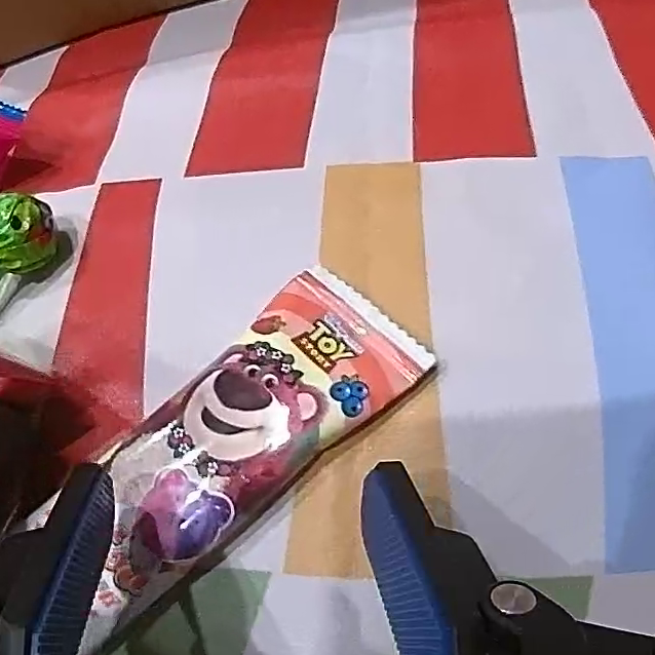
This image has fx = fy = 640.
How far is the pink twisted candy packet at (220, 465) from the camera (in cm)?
14.1
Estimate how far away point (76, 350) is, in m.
0.170
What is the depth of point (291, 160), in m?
0.182
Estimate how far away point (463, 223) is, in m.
0.156
